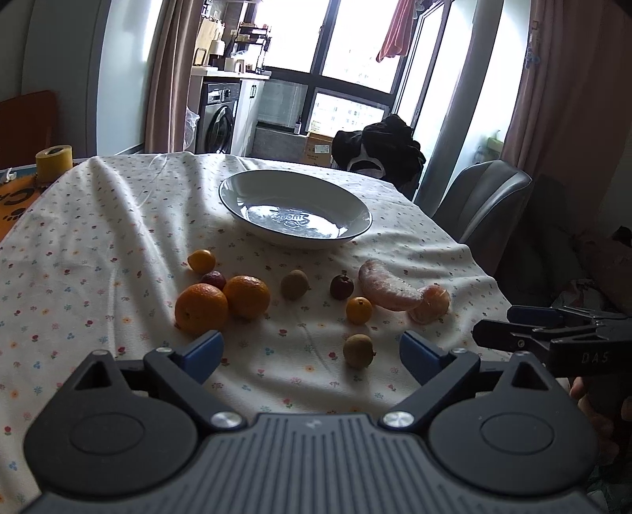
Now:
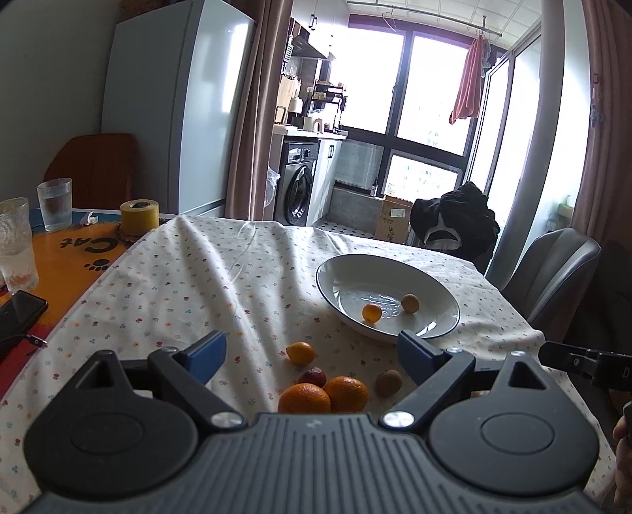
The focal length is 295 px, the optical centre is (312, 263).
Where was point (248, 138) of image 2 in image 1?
[166, 81]
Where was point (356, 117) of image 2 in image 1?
[280, 57]
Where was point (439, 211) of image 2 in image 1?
[361, 142]
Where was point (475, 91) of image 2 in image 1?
[405, 31]
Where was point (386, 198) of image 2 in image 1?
[310, 135]
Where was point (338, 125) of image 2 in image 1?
[261, 66]
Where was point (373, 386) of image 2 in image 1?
[278, 289]
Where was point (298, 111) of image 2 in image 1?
[220, 53]
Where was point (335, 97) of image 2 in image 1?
[259, 38]
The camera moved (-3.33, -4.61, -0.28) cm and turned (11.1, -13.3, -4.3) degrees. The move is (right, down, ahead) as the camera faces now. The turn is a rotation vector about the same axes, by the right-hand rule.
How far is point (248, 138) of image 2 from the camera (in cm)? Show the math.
Match in image 1: (166, 81)
Lens distortion: too large to triangulate
Estimated depth ≈ 123.2 cm
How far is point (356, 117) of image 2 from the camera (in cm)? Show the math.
Match in image 1: (280, 57)
Lens distortion: too large to triangulate
Estimated depth ≈ 279.1 cm
